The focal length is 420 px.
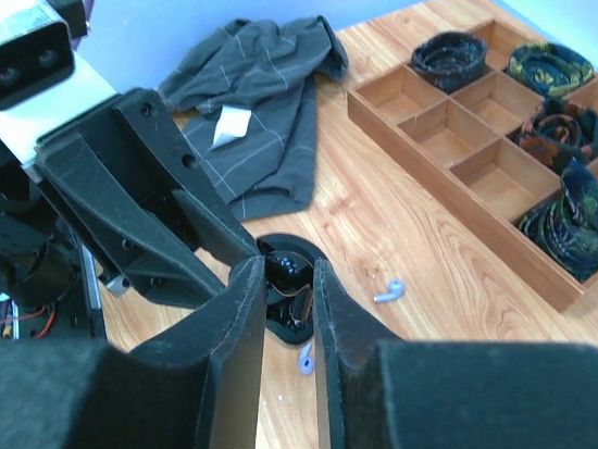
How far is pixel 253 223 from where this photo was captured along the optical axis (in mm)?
495

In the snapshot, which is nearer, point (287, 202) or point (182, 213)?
point (182, 213)

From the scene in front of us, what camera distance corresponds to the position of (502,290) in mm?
418

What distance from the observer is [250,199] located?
0.501m

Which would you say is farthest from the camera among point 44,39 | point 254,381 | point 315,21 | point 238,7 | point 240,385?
point 238,7

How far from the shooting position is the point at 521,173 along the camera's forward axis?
468mm

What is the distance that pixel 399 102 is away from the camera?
0.576 m

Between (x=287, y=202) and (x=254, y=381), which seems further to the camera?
(x=287, y=202)

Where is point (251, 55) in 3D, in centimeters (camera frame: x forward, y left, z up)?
(57.0, 6.4, 22.9)

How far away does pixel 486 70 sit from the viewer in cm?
53.3

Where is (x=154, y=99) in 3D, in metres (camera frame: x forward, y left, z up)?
(0.214, 0.073, 0.063)

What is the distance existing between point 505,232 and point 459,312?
0.296ft

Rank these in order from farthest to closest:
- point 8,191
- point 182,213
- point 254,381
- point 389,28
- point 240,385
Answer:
point 389,28, point 8,191, point 182,213, point 254,381, point 240,385

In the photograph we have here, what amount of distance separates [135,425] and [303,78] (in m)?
0.550

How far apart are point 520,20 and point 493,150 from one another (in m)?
0.359

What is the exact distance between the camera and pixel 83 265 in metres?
0.473

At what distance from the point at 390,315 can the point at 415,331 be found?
1.08 inches

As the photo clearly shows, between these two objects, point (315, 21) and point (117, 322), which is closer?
point (117, 322)

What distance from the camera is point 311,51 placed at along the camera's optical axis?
55.7 cm

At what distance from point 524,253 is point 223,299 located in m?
0.375

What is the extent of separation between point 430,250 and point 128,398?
439 millimetres

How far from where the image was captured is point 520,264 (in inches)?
16.25

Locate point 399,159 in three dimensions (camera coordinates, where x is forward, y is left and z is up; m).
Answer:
(0.513, -0.123, 0.080)
